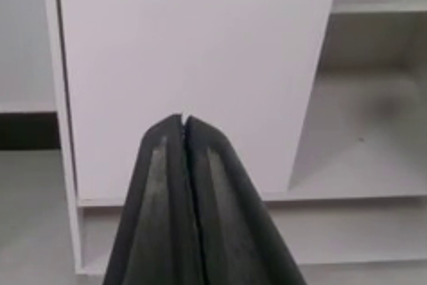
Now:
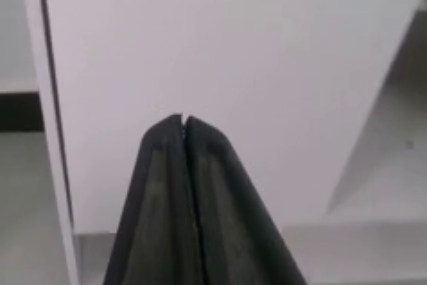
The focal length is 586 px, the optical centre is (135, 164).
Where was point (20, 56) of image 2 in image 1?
[34, 81]
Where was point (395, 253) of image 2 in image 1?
[357, 237]
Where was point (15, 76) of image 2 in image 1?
[29, 99]
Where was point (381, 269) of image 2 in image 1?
[345, 250]
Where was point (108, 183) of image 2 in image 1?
[106, 158]
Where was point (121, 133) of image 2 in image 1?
[115, 110]
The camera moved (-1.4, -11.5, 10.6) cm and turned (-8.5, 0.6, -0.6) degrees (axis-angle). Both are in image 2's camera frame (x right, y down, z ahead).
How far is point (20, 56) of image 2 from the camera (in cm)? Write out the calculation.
In image 1: (34, 81)
Lens distortion: small
With the camera's turn undone = (34, 81) rotated by (8.5, -0.6, 0.6) degrees = (26, -12)
Parallax in y = -12 - 56 = -68 px
Pixels from centre = -12 - 164 = -176 px
Depth = (focal length · move down - pixels from centre · move ahead) / parallax = (586 · (-11.5) - (-176) · 10.6) / (-68) = (-6739 - (-1865.6)) / (-68) = -4873.4 / (-68) = 71.7 cm
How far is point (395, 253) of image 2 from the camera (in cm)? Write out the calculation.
In image 1: (357, 237)
Lens distortion: small
With the camera's turn undone = (357, 237) rotated by (8.5, -0.6, 0.6) degrees = (348, 152)
Parallax in y = 152 - 253 = -101 px
Pixels from centre = 152 - 164 = -12 px
Depth = (focal length · move down - pixels from centre · move ahead) / parallax = (586 · (-11.5) - (-12) · 10.6) / (-101) = (-6739 - (-127.2)) / (-101) = -6611.8 / (-101) = 65.5 cm
